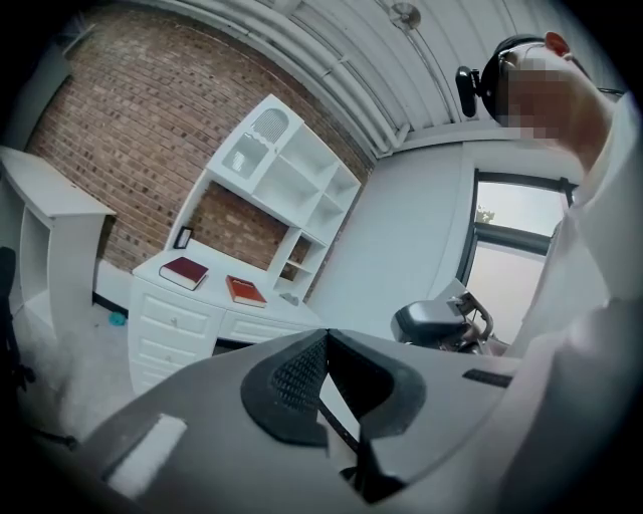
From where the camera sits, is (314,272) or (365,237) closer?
(314,272)

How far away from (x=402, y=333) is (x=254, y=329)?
0.729 meters

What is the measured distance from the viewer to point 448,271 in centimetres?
82.6

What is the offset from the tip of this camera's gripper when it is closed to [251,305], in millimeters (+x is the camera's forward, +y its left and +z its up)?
(573, 363, -197)

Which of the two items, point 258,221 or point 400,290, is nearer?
point 400,290

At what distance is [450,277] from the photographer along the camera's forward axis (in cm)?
80.5

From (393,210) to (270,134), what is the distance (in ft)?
3.904

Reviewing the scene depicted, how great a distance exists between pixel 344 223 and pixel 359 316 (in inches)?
40.21

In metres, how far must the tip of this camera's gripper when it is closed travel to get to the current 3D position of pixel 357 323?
1.160

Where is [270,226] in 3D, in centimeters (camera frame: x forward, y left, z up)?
(125.3, 46.0, 24.2)

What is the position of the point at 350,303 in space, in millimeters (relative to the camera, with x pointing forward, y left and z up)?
(1255, -217, -419)

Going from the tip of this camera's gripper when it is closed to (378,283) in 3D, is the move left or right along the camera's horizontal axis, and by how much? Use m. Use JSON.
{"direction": "right", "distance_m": 0.416}

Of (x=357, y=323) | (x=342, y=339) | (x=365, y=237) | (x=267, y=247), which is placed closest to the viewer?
(x=342, y=339)

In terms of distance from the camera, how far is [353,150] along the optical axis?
157.0 centimetres

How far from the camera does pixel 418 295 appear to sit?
2.988 ft

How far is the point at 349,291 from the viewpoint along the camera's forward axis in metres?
1.315

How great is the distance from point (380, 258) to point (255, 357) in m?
1.279

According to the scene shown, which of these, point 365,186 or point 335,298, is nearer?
point 335,298

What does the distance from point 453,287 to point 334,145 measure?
1.727m

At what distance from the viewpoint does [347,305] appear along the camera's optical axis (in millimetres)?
1267

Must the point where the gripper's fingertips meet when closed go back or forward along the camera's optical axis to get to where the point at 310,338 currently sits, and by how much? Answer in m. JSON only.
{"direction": "back", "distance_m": 0.019}

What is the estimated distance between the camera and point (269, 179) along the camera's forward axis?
1088 millimetres

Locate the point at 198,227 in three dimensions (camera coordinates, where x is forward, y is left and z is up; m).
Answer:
(0.925, 0.925, 0.200)

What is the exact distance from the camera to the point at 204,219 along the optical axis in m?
0.940

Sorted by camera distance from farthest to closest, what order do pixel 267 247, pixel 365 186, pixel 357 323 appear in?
pixel 365 186, pixel 267 247, pixel 357 323

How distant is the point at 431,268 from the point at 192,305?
133.1 cm

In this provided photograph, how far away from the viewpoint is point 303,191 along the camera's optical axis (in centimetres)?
124.8
